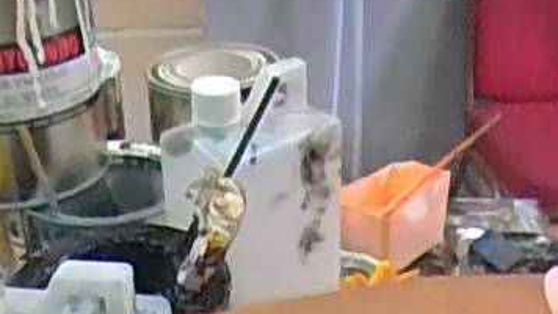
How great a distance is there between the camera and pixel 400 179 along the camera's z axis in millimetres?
768

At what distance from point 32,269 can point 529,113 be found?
1.902 m

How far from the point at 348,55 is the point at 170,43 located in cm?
58.6

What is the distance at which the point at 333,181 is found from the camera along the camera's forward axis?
1.770 feet

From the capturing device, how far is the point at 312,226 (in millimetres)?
540

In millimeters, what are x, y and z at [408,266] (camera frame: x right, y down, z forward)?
(112, 94, 765)

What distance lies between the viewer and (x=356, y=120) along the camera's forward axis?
293.1 centimetres

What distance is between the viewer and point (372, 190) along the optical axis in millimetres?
770

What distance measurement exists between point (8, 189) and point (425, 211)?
34.3 centimetres

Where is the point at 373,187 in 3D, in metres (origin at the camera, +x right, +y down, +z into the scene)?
(0.083, 0.026, 0.771)

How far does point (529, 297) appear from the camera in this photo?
267mm

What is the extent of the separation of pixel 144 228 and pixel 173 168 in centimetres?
3.9

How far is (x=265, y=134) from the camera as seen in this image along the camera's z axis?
503mm

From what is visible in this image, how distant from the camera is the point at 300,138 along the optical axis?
20.10 inches

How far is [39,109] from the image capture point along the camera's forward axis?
517mm

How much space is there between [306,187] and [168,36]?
1.621 meters

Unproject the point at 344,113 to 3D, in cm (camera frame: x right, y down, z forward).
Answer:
(21.1, -13.8, 285.8)

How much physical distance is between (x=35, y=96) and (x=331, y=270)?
0.204 m
